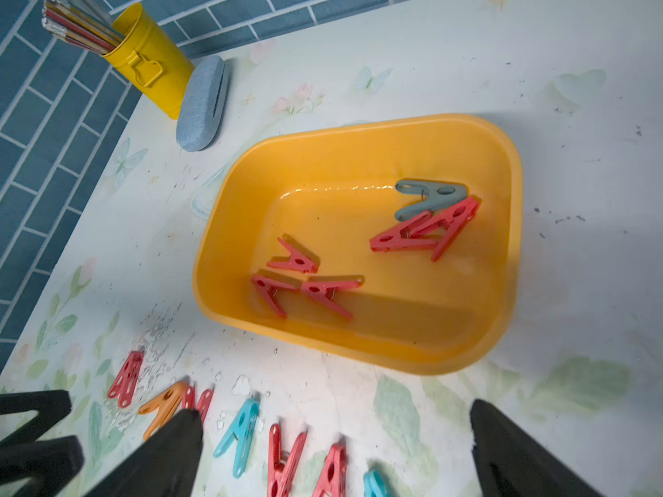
(1) camera to the point at (636, 358) distance pls
(Unit: millimetres)
Solution: 170 millimeters
(2) Pick the farther one: the point at (247, 295) or the point at (373, 428).
Solution: the point at (247, 295)
(3) How far is the point at (492, 421) from where the picture was taken (millimetres)?
Solution: 80 millimeters
(4) Work out which of the point at (351, 149) and the point at (492, 392) is closer to the camera.
Solution: the point at (492, 392)
(5) Find the depth of the point at (618, 389). (Unit: millimetres)
Solution: 168 millimeters
(6) Could you tell me how far apart the point at (618, 389) and the point at (492, 392) really are (millimetres)?
Solution: 68 millimeters
(7) What distance separates the point at (351, 149) from the point at (492, 421) (millimetres)?
Solution: 221 millimeters
